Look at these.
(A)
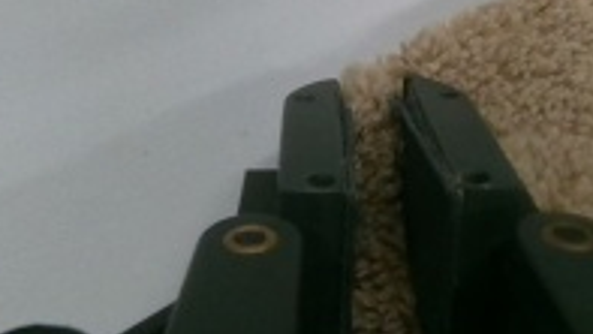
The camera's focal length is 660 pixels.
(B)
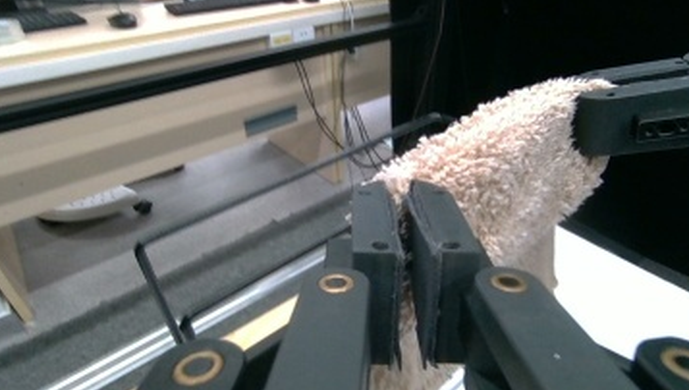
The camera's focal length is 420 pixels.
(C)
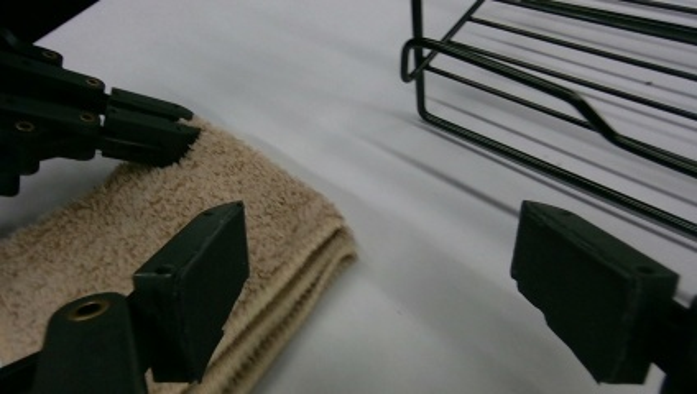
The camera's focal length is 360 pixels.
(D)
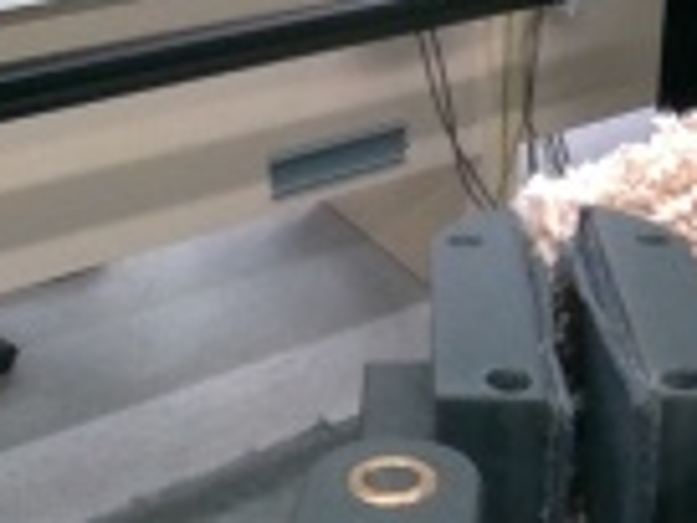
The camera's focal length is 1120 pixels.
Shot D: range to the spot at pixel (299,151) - 1516 mm
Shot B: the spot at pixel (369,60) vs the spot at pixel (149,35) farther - the spot at pixel (369,60)
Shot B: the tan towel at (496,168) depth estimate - 126 mm
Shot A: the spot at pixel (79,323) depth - 105 mm
